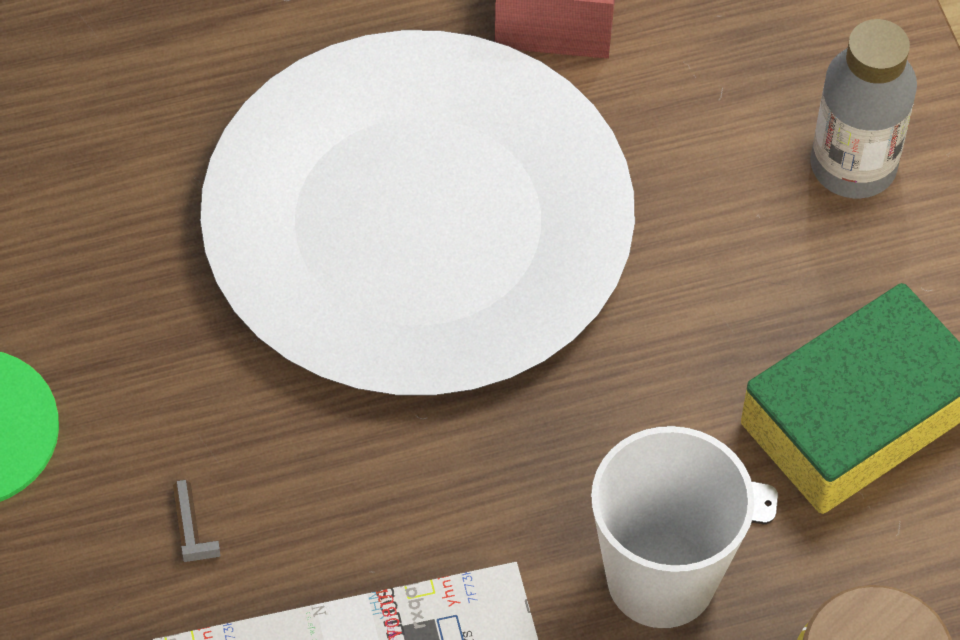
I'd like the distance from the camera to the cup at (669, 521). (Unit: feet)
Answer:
4.8
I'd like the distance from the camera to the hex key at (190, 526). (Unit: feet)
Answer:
4.8
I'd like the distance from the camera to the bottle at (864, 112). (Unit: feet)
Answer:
4.9
